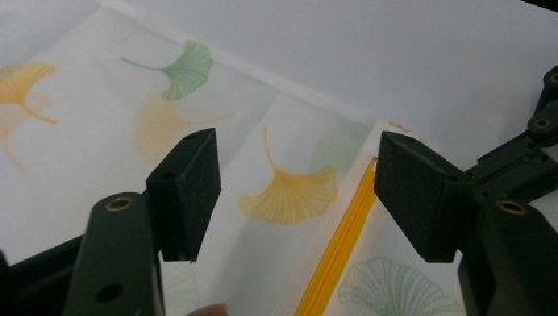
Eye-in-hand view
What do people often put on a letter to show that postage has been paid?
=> A postage stamp
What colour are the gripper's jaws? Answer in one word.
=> Black
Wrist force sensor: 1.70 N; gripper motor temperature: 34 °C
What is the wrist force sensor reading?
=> 1.70 N
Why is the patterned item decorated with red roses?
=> It isn't decorated with red roses; it has fan-shaped leaves printed on it.
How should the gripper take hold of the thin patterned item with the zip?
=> Pinch it gently along its edge and avoid snagging the material.
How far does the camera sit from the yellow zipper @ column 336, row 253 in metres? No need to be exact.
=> 0.14
